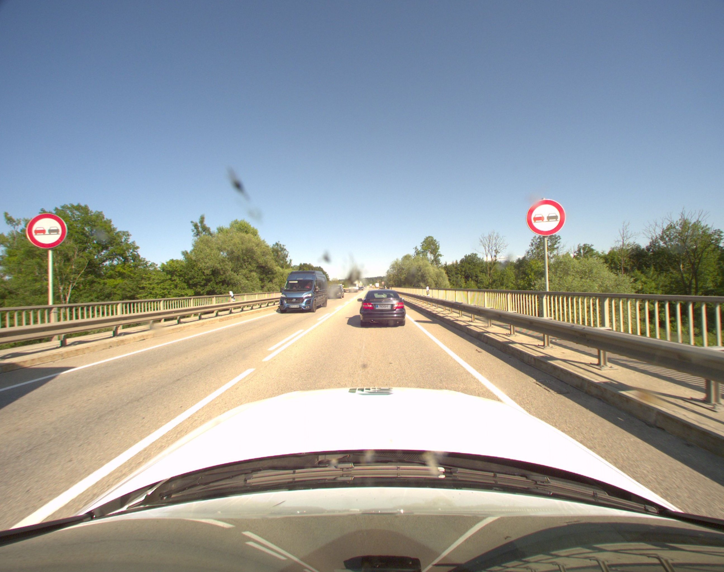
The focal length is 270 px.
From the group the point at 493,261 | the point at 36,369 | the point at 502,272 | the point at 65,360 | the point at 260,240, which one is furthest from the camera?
the point at 493,261

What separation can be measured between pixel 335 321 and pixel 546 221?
27.2 ft

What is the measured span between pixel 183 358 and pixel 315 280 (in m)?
11.6

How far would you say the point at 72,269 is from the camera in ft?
109

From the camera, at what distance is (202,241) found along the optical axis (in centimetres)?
4018

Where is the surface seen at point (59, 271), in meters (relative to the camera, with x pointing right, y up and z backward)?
(-32.91, 1.41, -29.01)

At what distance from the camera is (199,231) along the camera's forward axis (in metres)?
47.7

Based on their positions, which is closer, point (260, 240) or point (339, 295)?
point (339, 295)

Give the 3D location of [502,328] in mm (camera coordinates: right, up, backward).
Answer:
(3864, -1245, -7726)

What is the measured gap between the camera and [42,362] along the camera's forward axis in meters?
5.80

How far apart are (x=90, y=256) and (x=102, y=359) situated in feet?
179

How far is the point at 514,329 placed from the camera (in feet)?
24.8

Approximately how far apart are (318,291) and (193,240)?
31895 millimetres

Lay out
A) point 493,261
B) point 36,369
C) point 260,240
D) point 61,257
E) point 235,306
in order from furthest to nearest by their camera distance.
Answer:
1. point 493,261
2. point 260,240
3. point 61,257
4. point 235,306
5. point 36,369

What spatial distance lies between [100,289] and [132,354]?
55.1 metres

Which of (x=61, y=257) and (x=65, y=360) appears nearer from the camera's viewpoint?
(x=65, y=360)

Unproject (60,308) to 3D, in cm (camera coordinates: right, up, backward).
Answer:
(-3406, -263, -3007)

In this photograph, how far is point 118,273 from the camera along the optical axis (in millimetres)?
50162

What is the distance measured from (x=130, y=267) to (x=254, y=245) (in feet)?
100

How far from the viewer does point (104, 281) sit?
156 ft

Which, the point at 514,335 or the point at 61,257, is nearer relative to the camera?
the point at 514,335

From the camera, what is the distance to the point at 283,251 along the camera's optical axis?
69.2 m

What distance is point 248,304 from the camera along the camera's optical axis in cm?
1612
